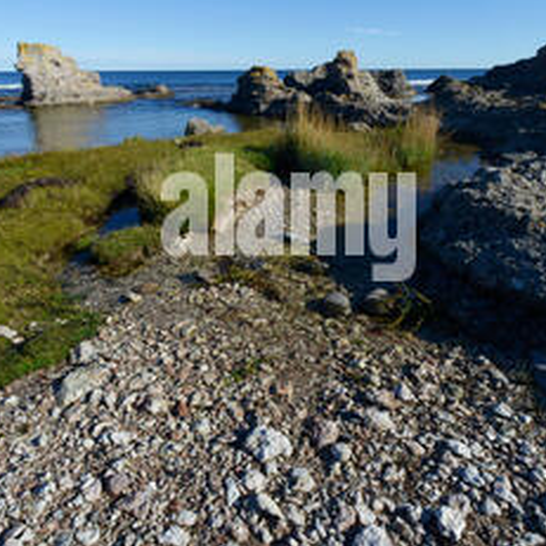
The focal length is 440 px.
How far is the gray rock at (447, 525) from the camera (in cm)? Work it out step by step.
Edges: (449, 505), (449, 541)
True size ≈ 25.6 cm
Apparent size = 541 − 505 = 36 px
Distance = focal length × true size ÷ apparent size = 440 × 25.6 ÷ 36 = 312.9 cm
